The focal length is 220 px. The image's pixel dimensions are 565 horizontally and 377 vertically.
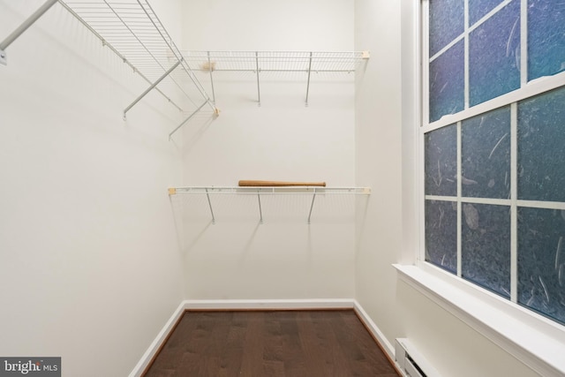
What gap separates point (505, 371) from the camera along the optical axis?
71 centimetres

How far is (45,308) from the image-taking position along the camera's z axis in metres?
0.75

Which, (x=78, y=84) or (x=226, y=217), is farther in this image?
(x=226, y=217)

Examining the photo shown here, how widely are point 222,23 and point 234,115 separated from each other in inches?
30.9

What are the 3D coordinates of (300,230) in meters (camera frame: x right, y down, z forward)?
(0.16, 0.37, 1.95)

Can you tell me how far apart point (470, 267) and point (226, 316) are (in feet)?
5.66

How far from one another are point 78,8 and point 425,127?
66.3 inches

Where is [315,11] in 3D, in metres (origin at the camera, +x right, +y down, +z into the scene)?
(0.29, -1.53, 1.91)

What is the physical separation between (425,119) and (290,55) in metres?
1.24

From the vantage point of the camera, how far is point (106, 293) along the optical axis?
1.02m

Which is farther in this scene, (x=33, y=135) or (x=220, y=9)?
(x=220, y=9)

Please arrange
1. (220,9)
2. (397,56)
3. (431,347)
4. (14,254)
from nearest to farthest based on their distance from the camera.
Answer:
(14,254) → (431,347) → (397,56) → (220,9)

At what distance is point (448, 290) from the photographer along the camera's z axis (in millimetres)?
977

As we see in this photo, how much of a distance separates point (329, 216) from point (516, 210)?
49.1 inches

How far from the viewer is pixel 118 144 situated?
3.68 ft

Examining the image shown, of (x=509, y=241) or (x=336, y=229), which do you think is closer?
(x=509, y=241)

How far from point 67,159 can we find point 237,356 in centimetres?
142

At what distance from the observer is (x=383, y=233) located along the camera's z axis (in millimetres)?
1473

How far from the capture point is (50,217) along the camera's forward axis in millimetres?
776

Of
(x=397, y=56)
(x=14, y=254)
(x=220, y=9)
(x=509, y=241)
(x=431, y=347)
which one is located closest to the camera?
(x=14, y=254)

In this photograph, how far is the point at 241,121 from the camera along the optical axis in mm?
1912

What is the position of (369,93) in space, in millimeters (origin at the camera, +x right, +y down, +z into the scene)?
(656, -719, 1665)

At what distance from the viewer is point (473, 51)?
0.95 metres
